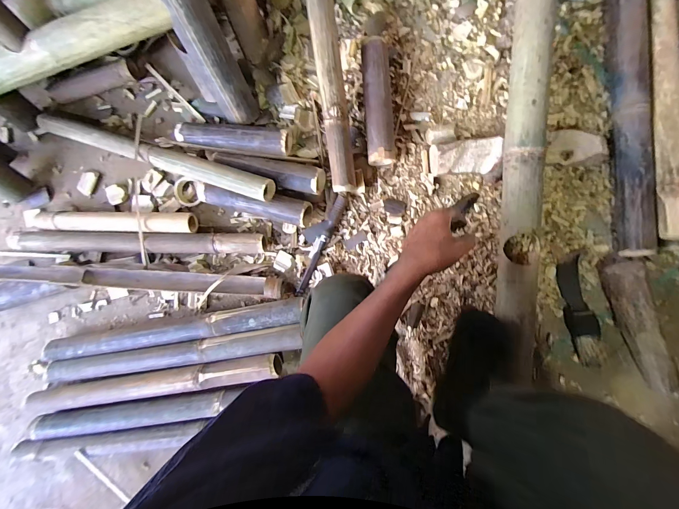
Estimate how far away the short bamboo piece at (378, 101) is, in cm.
65.7
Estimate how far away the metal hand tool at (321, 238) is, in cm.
68.6
